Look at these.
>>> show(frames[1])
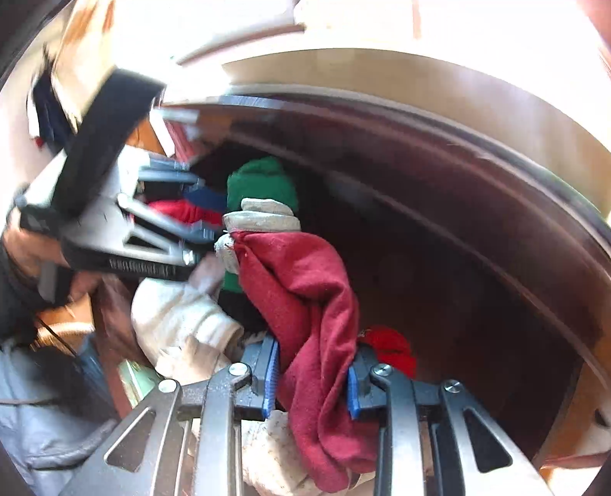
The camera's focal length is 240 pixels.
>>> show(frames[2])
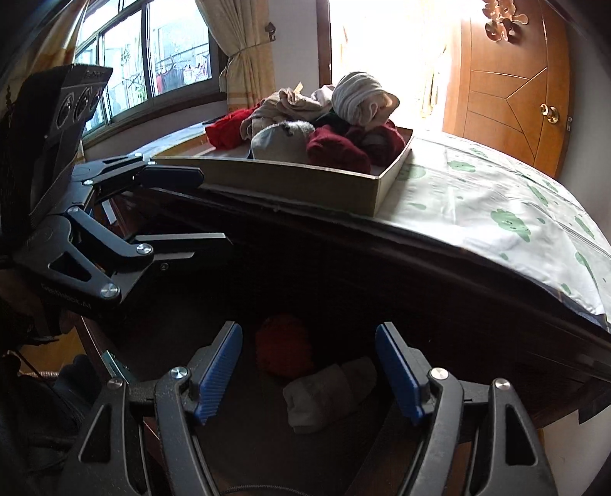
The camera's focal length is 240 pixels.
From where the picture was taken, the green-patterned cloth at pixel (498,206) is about 17.9 centimeters away.
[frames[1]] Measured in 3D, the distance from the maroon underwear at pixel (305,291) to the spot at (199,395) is 6.9 centimeters.
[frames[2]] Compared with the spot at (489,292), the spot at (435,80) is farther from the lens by 171.6 centimeters.
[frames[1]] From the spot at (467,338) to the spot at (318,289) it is 20.4 centimeters.
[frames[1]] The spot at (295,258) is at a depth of 12.3 centimeters.
